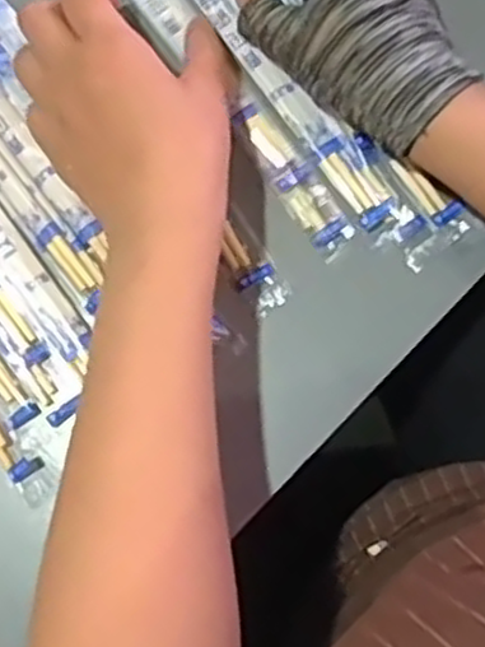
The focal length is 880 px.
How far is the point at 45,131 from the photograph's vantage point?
1.344ft

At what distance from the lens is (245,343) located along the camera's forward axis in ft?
1.405

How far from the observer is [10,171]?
43.4 cm

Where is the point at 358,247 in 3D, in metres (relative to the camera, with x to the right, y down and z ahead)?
(0.057, -0.037, 0.428)

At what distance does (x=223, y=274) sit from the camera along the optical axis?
434mm

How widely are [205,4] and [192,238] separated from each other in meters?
0.154

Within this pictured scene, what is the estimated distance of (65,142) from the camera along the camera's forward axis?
394mm

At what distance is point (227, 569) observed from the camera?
0.347m

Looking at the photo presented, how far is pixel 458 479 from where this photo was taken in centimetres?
50.7

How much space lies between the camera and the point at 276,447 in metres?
0.423

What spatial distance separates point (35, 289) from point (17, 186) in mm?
52

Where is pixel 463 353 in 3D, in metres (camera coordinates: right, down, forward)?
(0.131, 0.017, 0.522)

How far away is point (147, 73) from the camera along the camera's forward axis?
38.1 centimetres

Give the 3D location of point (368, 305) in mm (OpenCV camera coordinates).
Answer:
(61, -9, 424)

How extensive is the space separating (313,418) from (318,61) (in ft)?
0.546

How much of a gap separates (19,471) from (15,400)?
0.033m

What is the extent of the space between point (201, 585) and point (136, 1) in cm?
28.7
